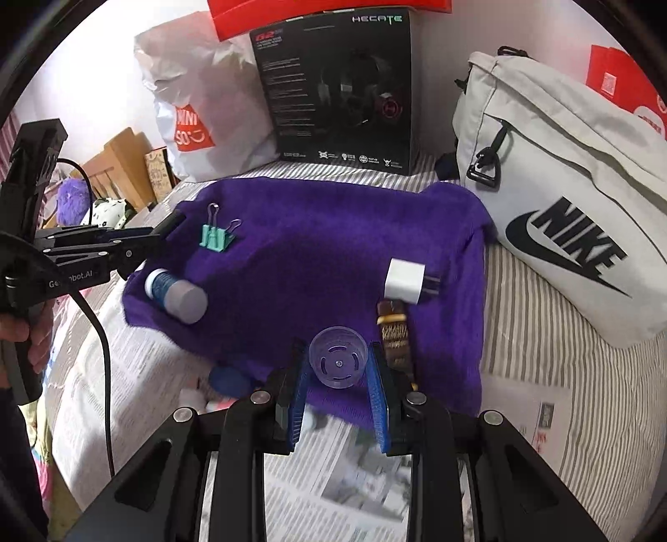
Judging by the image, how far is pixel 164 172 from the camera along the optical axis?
2.017 ft

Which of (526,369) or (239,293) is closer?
(526,369)

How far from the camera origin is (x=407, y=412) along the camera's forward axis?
71mm

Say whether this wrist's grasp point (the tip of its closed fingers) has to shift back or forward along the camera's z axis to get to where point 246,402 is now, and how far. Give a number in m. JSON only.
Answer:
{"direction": "back", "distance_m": 0.059}

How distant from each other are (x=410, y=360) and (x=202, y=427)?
0.14 m

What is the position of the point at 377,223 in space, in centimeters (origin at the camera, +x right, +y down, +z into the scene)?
(4.1, -6.3, 26.1)

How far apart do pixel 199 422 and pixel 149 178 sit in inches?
37.77

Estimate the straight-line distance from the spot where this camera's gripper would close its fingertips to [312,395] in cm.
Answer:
3.8

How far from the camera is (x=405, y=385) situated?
0.09 m

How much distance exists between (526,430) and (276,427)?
184 mm

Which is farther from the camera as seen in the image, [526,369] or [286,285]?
[286,285]

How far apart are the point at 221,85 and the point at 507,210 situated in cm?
37.7

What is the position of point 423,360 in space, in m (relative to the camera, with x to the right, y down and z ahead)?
(0.063, 0.057, 0.178)

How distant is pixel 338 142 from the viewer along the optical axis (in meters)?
0.32

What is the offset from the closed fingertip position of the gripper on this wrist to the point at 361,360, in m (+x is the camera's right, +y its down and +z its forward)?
(0.010, 0.002, -0.004)

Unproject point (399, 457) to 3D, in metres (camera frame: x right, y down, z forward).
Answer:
(0.042, 0.119, 0.144)

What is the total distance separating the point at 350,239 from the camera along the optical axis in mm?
257

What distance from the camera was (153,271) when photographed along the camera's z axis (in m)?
0.23

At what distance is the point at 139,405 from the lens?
0.18 meters

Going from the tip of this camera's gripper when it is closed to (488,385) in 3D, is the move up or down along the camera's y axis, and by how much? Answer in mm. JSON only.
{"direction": "down", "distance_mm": 41}

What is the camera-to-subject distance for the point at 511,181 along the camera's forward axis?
0.584ft

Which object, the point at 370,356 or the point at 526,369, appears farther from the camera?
the point at 526,369

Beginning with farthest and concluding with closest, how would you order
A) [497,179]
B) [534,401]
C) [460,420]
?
[497,179] → [534,401] → [460,420]

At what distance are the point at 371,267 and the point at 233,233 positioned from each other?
17.3cm

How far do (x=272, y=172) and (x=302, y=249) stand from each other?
19.7cm

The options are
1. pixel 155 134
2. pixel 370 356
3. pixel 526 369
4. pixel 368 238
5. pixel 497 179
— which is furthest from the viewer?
pixel 155 134

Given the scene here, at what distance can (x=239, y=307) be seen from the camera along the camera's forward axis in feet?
0.74
